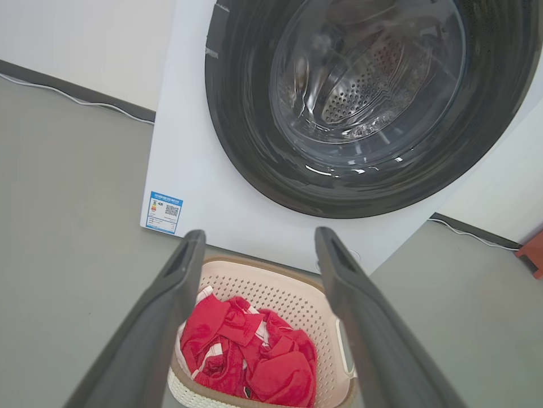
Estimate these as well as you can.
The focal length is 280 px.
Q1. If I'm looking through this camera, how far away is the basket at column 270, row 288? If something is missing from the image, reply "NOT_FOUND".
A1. 57.7 cm.

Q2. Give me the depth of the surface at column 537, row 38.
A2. 39.2 cm.

